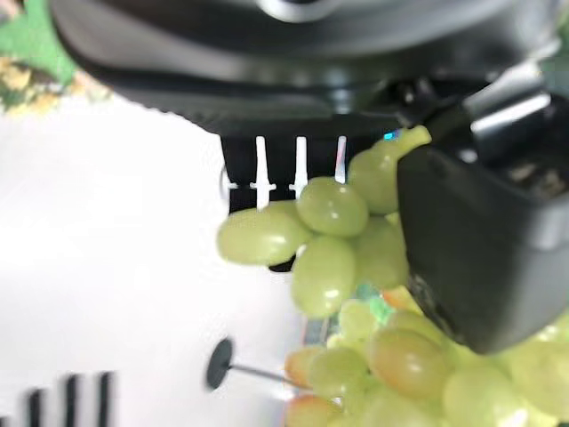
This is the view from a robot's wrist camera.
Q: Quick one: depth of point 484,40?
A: roughly 4.2 centimetres
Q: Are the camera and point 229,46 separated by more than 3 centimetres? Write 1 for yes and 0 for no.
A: 1
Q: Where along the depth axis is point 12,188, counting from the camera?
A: roughly 56.8 centimetres
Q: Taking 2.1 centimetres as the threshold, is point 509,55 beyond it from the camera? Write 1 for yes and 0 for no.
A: 1
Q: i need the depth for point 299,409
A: roughly 9.9 centimetres
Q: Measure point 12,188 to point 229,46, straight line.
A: roughly 79.6 centimetres
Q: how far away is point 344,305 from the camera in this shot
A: roughly 10.7 centimetres
